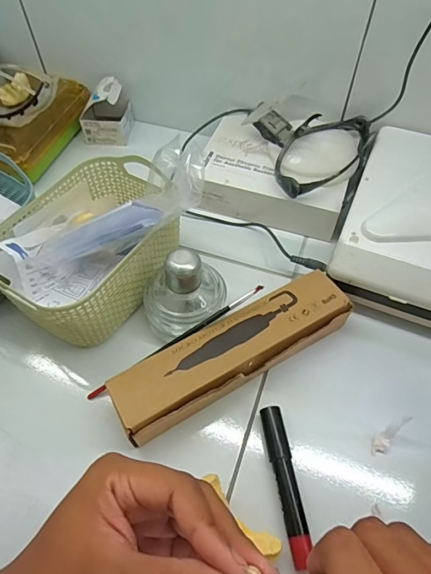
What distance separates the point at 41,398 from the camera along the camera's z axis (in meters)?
0.343

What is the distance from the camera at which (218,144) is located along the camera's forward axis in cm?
47.3

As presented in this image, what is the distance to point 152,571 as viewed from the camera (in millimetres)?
174

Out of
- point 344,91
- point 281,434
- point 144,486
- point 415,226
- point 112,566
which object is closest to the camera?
point 112,566

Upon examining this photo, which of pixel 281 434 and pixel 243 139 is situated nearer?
pixel 281 434

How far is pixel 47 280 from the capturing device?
366 mm

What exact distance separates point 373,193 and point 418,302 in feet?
0.372

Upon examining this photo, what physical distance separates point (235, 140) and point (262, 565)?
41.6 cm

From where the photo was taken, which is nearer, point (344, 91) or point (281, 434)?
point (281, 434)

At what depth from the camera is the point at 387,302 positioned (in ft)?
1.193

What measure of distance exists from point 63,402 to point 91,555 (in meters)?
0.177

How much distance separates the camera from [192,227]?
0.452 m

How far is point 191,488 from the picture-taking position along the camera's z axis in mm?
197

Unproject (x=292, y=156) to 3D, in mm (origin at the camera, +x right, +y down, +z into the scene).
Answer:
(83, -142, 443)

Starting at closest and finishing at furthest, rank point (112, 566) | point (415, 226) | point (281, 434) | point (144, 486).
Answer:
1. point (112, 566)
2. point (144, 486)
3. point (281, 434)
4. point (415, 226)

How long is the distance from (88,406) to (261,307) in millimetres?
170

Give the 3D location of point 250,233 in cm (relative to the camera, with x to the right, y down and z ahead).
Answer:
(3.9, -6.0, 45.7)

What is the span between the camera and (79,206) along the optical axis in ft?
1.360

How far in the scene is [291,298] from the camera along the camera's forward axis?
360 millimetres

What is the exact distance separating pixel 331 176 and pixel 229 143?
0.130m

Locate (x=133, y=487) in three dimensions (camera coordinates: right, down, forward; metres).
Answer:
(-0.040, 0.098, 0.200)

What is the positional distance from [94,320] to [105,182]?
0.166 metres

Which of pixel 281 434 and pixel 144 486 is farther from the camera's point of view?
pixel 281 434
